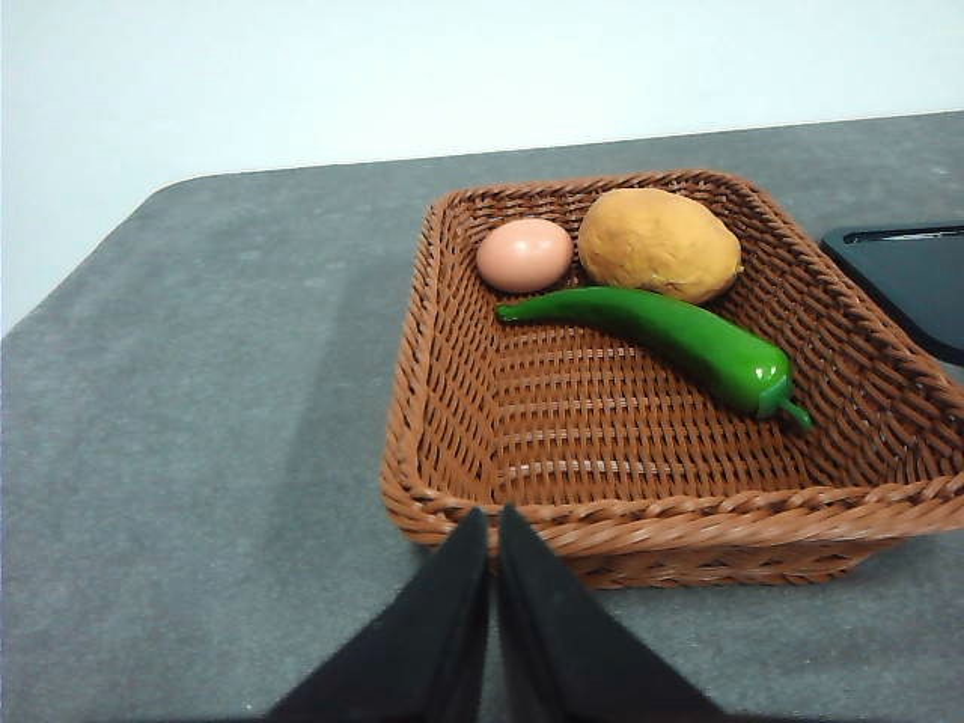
<question>Were the wrist camera rolled upside down about its lens axis, would the pale pink egg-like fruit near <523, 256> show up to the left or right of the green pepper near <747, 372>?</question>
<answer>right</answer>
<question>If a tool sweeps the green pepper near <747, 372> rightward in the camera image, does the green pepper near <747, 372> get closer to the pale pink egg-like fruit near <523, 256>?</question>
<answer>no</answer>
<question>Turning the image 90 degrees clockwise, in which half would the wicker basket near <648, 482> land, top or bottom?</question>
<answer>bottom</answer>
